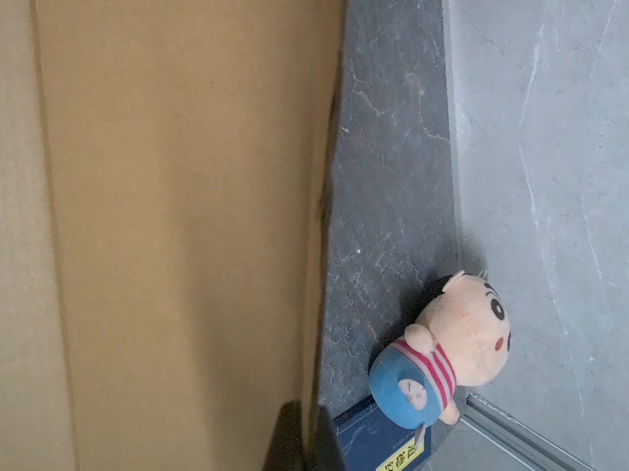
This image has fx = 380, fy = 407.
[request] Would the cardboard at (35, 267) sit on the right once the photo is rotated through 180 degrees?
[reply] yes
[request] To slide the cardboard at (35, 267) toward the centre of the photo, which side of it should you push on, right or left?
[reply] left
